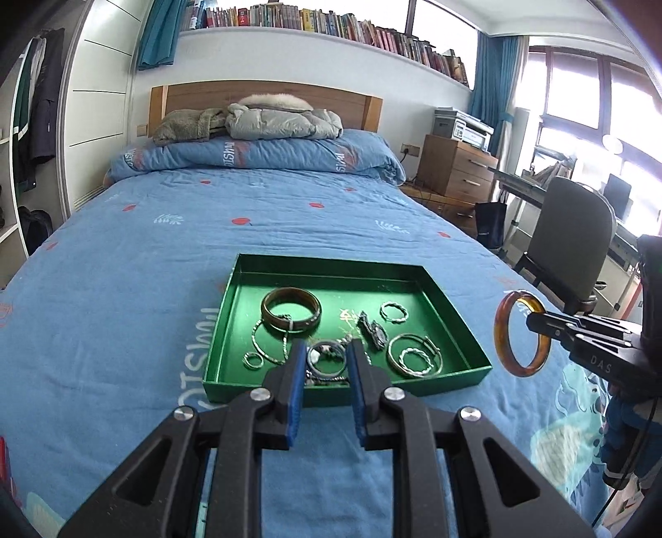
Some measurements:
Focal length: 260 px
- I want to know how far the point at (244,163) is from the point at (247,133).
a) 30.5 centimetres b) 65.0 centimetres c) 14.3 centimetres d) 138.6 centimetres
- c)
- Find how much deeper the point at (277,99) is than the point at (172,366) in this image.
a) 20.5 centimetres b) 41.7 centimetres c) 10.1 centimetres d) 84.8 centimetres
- d)
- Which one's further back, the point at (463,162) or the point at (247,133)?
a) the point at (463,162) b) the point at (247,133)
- a)
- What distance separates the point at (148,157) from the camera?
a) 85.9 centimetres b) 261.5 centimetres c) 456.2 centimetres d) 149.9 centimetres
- a)
